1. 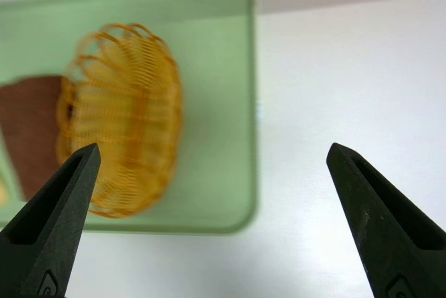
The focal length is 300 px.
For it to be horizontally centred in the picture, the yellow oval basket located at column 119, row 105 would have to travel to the right.
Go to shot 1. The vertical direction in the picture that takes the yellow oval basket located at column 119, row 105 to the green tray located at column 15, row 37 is up.
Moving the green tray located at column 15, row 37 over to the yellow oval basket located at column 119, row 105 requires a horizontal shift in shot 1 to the right.
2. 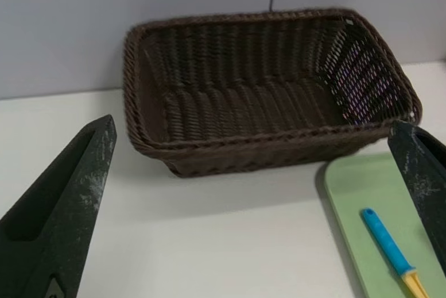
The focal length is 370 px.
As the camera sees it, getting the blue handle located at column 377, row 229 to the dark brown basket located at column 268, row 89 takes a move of 10.0 centimeters left, 16.4 centimeters up and 13.2 centimeters forward.
